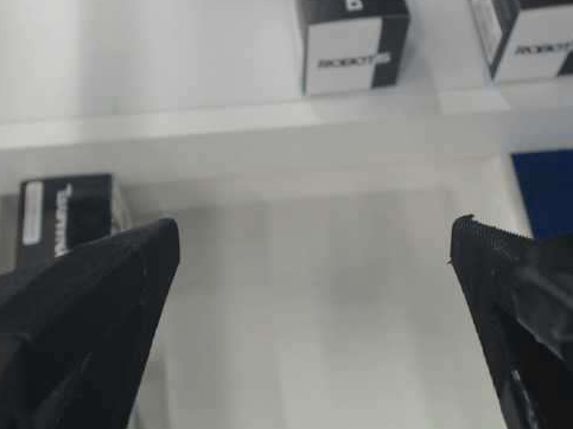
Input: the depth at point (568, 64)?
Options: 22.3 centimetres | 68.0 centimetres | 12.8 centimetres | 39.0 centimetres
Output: 39.0 centimetres
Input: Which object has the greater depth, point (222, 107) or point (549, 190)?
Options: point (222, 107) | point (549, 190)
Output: point (549, 190)
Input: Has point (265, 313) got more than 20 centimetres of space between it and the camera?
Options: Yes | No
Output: Yes
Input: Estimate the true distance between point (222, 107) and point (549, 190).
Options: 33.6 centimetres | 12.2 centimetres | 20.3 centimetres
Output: 20.3 centimetres
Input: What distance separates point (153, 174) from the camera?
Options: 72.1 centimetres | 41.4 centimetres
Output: 41.4 centimetres
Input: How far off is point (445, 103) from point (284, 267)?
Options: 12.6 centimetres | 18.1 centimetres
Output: 12.6 centimetres
